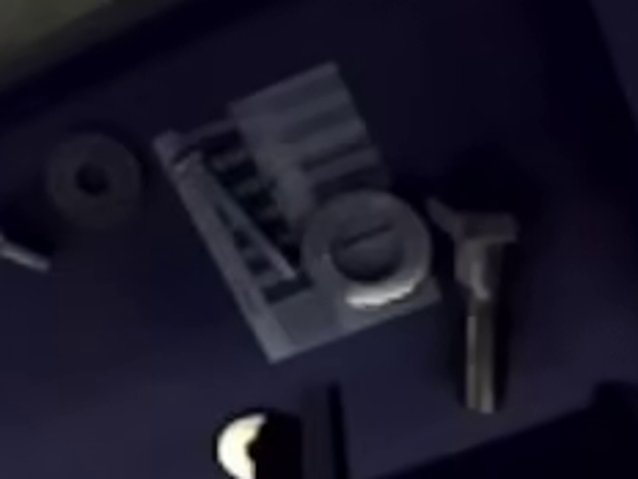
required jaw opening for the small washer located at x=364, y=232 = 2.3 centimetres.
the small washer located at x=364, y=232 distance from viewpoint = 19.0 centimetres.
